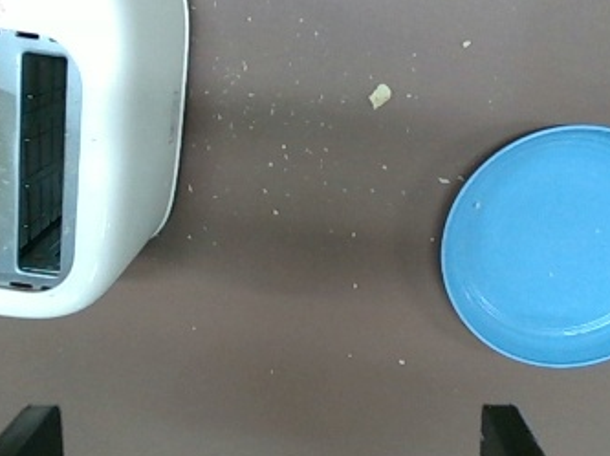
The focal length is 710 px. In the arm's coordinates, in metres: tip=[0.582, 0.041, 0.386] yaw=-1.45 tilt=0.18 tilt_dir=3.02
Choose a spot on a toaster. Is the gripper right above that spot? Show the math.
Toaster: pixel (76, 11)
Spot straight below the gripper: (327, 102)
Gap right in the picture: about -0.125 m
Gap up in the picture: about 0.081 m
Picture right, in the arm's axes = (cos(yaw), sin(yaw)) = (cos(-1.45), sin(-1.45)) = (0.121, -0.993)
Picture up, in the arm's axes = (-sin(yaw), cos(yaw)) = (0.993, 0.121)
Move = gap right * picture right + gap up * picture up = -0.125 * (0.121, -0.993) + 0.081 * (0.993, 0.121) = (0.065, 0.134) m
New position = tip + move = (0.582, 0.041) + (0.065, 0.134) = (0.647, 0.175) m
Length of the move = sqrt(0.065^2 + 0.134^2) = 0.149 m
Lined up (within 0.02 m)? 0.149 >= 0.02, so no
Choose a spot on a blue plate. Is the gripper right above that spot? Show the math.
Blue plate: pixel (572, 235)
Spot straight below the gripper: (327, 102)
Gap right in the picture: about 0.192 m
Gap up in the picture: about -0.107 m
Picture right, in the arm's axes = (cos(yaw), sin(yaw)) = (cos(-1.45), sin(-1.45)) = (0.121, -0.993)
Picture up, in the arm's axes = (-sin(yaw), cos(yaw)) = (0.993, 0.121)
Move = gap right * picture right + gap up * picture up = 0.192 * (0.121, -0.993) + (-0.107) * (0.993, 0.121) = (-0.083, -0.204) m
New position = tip + move = (0.582, 0.041) + (-0.083, -0.204) = (0.499, -0.163) m
Length of the move = sqrt((-0.083)^2 + (-0.204)^2) = 0.220 m
Lined up (within 0.02 m)? 0.220 >= 0.02, so no
